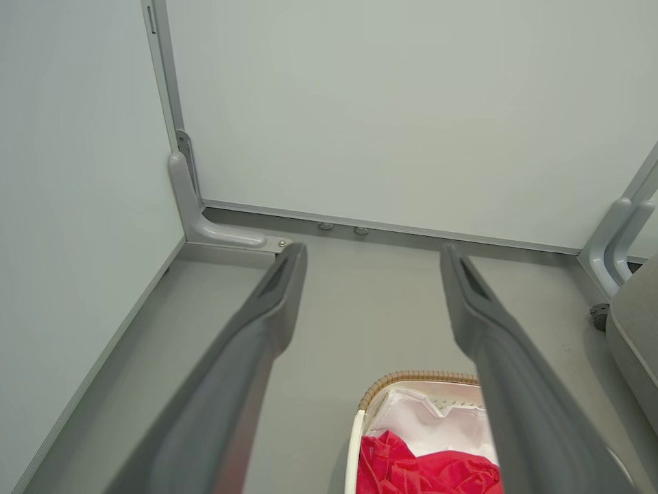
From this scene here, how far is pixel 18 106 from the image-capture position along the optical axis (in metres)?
0.306

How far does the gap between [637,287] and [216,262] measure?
2.672 feet

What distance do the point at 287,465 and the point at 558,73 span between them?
2.532 feet

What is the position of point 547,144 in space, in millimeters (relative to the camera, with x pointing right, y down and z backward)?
(439, -207, -620)

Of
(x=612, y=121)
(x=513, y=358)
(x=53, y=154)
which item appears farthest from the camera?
(x=612, y=121)

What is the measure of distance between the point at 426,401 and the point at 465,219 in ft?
1.498

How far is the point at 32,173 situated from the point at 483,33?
25.22 inches

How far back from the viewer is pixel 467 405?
0.436m

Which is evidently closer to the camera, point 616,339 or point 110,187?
point 110,187

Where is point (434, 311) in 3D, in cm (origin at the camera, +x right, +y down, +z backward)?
(22.2, 13.5, -68.8)

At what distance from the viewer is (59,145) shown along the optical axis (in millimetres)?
360

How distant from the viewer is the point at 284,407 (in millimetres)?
529

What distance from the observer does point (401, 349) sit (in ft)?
2.019

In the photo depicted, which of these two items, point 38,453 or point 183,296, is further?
point 183,296

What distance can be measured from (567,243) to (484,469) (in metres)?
0.606

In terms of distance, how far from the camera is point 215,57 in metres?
0.589

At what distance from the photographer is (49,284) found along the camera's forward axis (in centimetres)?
37.7

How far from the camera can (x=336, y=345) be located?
0.615 metres

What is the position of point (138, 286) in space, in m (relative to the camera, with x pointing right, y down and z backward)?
(-0.296, 0.061, -0.549)

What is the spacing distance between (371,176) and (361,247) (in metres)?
0.192

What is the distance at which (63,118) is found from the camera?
14.06 inches

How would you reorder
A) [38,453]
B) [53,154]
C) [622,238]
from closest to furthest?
1. [53,154]
2. [38,453]
3. [622,238]

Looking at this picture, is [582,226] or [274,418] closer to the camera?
[274,418]
